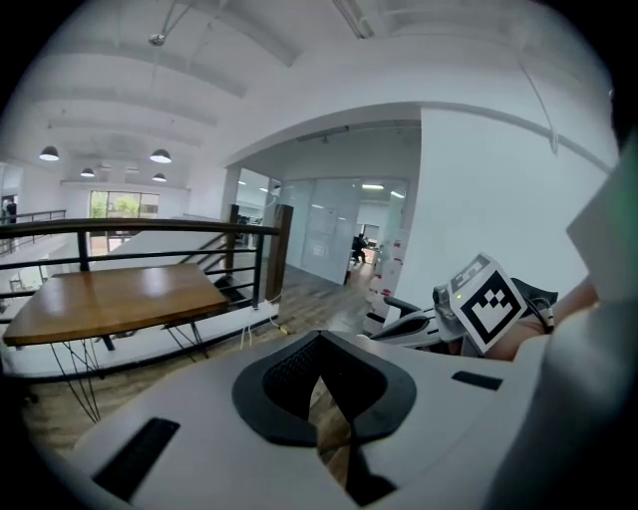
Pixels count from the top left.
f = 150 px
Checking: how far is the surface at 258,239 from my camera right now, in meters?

1.430

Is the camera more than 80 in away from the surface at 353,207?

Yes.

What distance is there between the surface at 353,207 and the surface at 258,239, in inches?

92.3

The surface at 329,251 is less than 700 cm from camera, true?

Yes.

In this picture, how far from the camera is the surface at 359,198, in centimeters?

302.7

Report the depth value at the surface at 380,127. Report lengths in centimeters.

189.6

